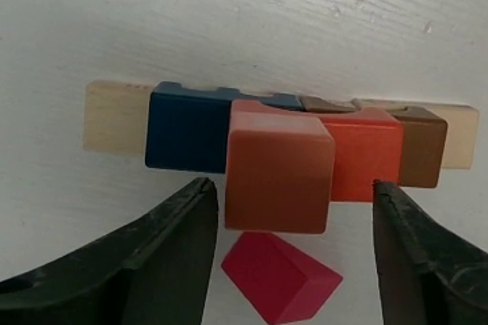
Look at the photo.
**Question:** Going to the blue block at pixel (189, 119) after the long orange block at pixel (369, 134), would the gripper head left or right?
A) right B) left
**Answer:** B

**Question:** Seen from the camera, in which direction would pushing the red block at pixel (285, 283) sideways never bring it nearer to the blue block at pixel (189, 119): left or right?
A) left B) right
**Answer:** B

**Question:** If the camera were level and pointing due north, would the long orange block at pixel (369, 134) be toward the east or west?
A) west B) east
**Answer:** B

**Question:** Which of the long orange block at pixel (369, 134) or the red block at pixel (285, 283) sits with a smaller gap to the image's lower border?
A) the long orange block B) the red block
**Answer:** B

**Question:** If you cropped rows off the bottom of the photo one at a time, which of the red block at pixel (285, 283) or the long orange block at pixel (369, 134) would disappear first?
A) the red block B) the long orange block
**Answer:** A

